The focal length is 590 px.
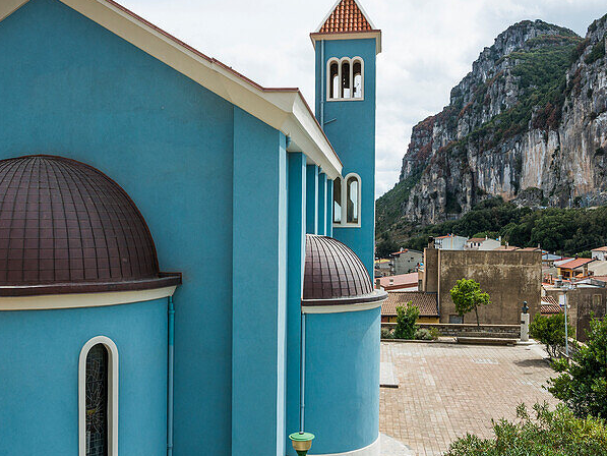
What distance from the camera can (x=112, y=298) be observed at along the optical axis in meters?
8.97

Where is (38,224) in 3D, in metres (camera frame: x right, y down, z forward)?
(-4.05, -0.05, 8.79)

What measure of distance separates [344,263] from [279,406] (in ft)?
14.3

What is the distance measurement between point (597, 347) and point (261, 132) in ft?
31.5

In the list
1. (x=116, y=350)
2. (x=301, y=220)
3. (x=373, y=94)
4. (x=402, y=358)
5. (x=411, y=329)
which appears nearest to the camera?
(x=116, y=350)

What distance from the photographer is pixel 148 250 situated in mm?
10147

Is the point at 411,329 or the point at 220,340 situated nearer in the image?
the point at 220,340

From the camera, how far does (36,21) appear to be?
11.0 metres

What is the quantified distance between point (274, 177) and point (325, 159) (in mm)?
4830

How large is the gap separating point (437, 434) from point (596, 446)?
5204 mm

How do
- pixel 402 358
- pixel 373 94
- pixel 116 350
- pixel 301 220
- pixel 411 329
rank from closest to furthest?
pixel 116 350 < pixel 301 220 < pixel 373 94 < pixel 402 358 < pixel 411 329

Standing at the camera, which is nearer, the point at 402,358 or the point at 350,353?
the point at 350,353

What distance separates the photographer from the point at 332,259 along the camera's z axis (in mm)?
13580

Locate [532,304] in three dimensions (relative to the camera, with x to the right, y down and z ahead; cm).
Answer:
(1693, 576, 4540)

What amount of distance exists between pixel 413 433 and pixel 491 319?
3178cm

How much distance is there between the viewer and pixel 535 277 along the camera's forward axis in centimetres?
4561

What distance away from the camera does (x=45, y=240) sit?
8.71 metres

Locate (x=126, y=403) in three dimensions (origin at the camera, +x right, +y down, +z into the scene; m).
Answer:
(-2.84, 2.81, 9.24)

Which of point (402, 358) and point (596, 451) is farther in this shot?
point (402, 358)

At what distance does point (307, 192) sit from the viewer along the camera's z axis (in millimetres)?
14766

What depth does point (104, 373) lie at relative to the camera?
30.0ft

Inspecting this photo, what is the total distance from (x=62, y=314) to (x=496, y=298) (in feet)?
138

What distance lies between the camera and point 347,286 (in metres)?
13.3
